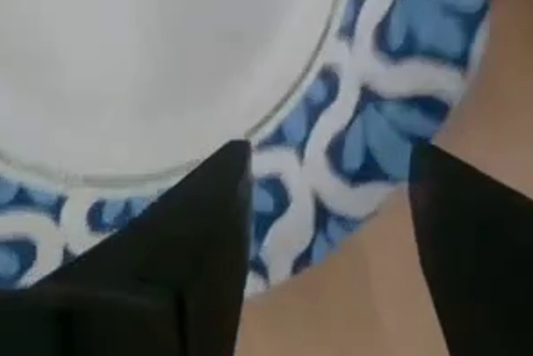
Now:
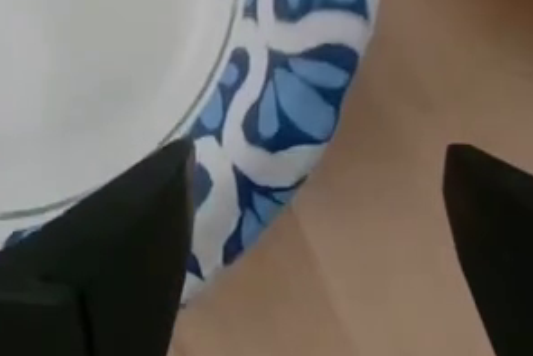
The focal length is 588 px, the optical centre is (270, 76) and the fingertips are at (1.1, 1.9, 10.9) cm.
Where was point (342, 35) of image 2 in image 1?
[439, 88]
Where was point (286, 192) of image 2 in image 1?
[358, 223]
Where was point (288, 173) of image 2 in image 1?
[363, 206]
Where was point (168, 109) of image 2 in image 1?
[250, 107]
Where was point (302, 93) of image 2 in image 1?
[389, 135]
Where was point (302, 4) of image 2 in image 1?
[404, 48]
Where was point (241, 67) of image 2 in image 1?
[330, 88]
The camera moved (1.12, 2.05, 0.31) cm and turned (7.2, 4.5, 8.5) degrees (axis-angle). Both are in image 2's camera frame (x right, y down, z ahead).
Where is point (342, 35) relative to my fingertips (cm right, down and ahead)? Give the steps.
In image 1: (439, 88)
Lens distortion: small
With the camera's turn undone = (439, 88) rotated by (-7.2, -4.5, -8.5) degrees = (397, 140)
Parallax in y = 140 - 35 = 105 px
Pixels from centre = 140 - 76 = 64 px
Depth = (focal length * move down - pixels from centre * move ahead) / parallax = (588 * 2.05 - 64 * 0.31) / 105 = (1205.4 - 19.84) / 105 = 1185.56 / 105 = 11.3 cm
Right of the camera = (x - centre x) * depth / focal length = (342 - 270) * 11.3 / 588 = 1.4 cm
Down from the camera = (y - centre y) * depth / focal length = (35 - 76) * 11.3 / 588 = -0.8 cm
Offset = (right, down, depth) - fingertips = (1.4, -0.8, 11.3) - (1.1, 1.9, 10.9) = (0.3, -2.7, 0.4) cm
Between the fingers? no
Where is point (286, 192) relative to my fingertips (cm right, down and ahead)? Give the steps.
In image 1: (358, 223)
Lens distortion: small
With the camera's turn undone = (358, 223) rotated by (-7.2, -4.5, -8.5) degrees = (341, 290)
Parallax in y = 290 - 192 = 98 px
Pixels from centre = 290 - 76 = 214 px
Depth = (focal length * move down - pixels from centre * move ahead) / parallax = (588 * 2.05 - 214 * 0.31) / 98 = (1205.4 - 66.34) / 98 = 1139.06 / 98 = 11.6 cm
Right of the camera = (x - centre x) * depth / focal length = (286 - 270) * 11.6 / 588 = 0.3 cm
Down from the camera = (y - centre y) * depth / focal length = (192 - 76) * 11.6 / 588 = 2.3 cm
Offset = (right, down, depth) - fingertips = (0.3, 2.3, 11.6) - (1.1, 1.9, 10.9) = (-0.8, 0.4, 0.7) cm
Between the fingers? yes
